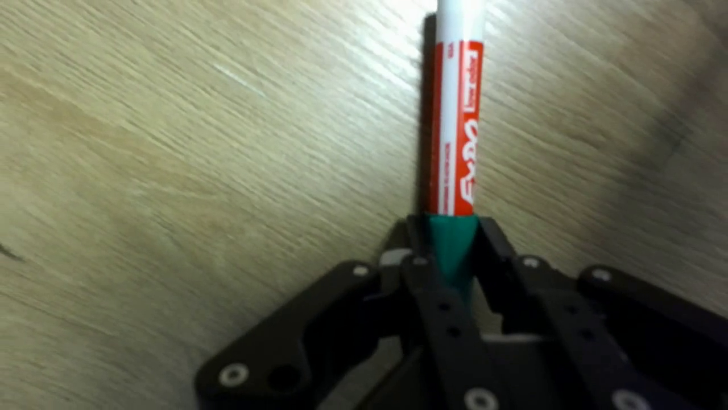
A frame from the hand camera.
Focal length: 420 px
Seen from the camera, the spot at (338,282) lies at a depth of 115mm.
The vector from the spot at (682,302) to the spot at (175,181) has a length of 178mm.
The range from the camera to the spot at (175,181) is 174mm.
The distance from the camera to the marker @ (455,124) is 158mm.
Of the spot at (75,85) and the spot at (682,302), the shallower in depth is the spot at (682,302).
